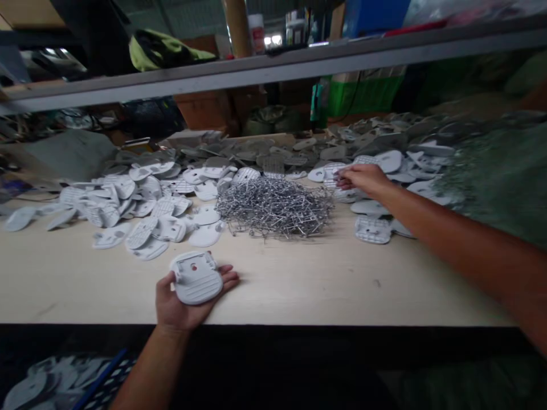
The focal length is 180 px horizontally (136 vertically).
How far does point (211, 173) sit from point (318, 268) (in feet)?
1.694

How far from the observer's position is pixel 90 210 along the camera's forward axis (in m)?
0.546

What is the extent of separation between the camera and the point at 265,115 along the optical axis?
88.02 inches

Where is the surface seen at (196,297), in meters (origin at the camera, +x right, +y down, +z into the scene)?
(-0.144, 0.228, 0.325)

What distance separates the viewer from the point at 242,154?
81.1 centimetres

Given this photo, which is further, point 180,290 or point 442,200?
point 442,200

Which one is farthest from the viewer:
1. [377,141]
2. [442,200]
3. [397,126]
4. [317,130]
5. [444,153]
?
[317,130]

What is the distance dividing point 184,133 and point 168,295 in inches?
42.71

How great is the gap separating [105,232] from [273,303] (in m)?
0.581

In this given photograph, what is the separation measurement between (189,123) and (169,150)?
2.162m

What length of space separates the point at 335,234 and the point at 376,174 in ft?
0.704

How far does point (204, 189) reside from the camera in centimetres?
64.3

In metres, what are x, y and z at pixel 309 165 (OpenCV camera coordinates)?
(0.156, -0.232, 0.804)

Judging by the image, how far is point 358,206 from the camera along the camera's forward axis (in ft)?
1.821

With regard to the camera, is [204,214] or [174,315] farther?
[204,214]

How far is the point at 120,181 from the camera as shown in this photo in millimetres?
594

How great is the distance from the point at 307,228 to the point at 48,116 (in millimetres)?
1053

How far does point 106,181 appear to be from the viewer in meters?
0.608

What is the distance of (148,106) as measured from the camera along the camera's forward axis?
3.017 metres

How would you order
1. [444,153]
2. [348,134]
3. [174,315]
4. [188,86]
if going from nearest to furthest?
[174,315] < [188,86] < [444,153] < [348,134]

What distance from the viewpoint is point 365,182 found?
1.302 feet

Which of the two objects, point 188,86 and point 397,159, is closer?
point 188,86

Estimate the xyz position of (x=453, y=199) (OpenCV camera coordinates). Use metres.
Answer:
(0.440, -0.019, 0.478)
